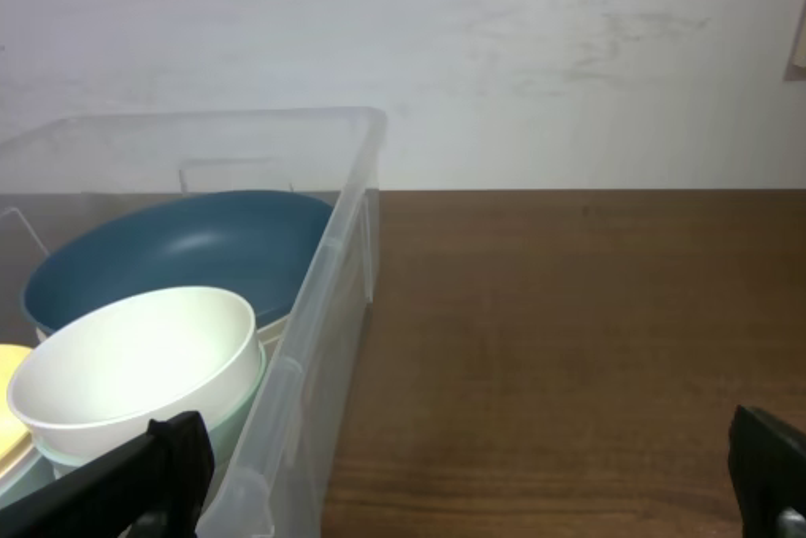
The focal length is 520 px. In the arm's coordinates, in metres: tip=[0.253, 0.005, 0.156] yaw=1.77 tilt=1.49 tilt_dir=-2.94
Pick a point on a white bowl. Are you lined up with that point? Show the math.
White bowl: pixel (156, 357)
Going straight down, the gripper lands: below the picture
Error right in the picture ≈ -0.123 m
Error up in the picture ≈ 0.091 m
Picture right, in the arm's axes = (cos(yaw), sin(yaw)) = (cos(1.77), sin(1.77)) = (-0.198, 0.980)
Picture up, in the arm's axes = (-sin(yaw), cos(yaw)) = (-0.980, -0.198)
Move = error right · picture right + error up · picture up = -0.123 · (-0.198, 0.980) + 0.091 · (-0.980, -0.198) = (-0.065, -0.139) m
Goal = tip + move = (0.253, 0.005) + (-0.065, -0.139) = (0.188, -0.134) m
Distance to move = √((-0.065)² + (-0.139)²) = 0.153 m
Lined up (within 0.02 m)? 0.153 ≥ 0.02, so no
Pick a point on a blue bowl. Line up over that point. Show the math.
Blue bowl: pixel (230, 242)
Going straight down, the gripper lands: below the picture
Error right in the picture ≈ -0.195 m
Error up in the picture ≈ 0.310 m
Picture right, in the arm's axes = (cos(yaw), sin(yaw)) = (cos(1.77), sin(1.77)) = (-0.198, 0.980)
Picture up, in the arm's axes = (-sin(yaw), cos(yaw)) = (-0.980, -0.198)
Move = error right · picture right + error up · picture up = -0.195 · (-0.198, 0.980) + 0.310 · (-0.980, -0.198) = (-0.265, -0.252) m
Goal = tip + move = (0.253, 0.005) + (-0.265, -0.252) = (-0.012, -0.247) m
Distance to move = √((-0.265)² + (-0.252)²) = 0.366 m
Lined up before the move (within 0.02 m)? 0.366 ≥ 0.02, so no
